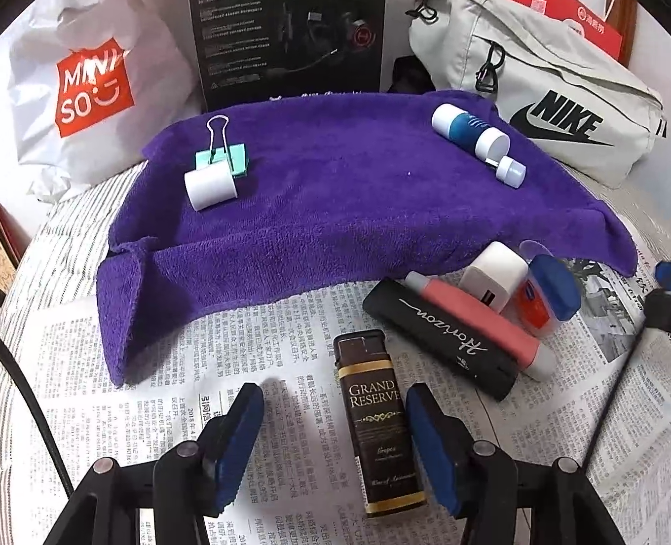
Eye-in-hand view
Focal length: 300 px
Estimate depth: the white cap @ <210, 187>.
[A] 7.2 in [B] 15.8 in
[A]
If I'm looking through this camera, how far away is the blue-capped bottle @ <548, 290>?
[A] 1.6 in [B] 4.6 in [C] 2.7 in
[B]
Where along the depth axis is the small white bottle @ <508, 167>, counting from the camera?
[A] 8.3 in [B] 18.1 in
[A]
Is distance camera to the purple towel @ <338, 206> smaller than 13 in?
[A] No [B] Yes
[B]
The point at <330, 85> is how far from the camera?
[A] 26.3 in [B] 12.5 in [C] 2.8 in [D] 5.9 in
[B]
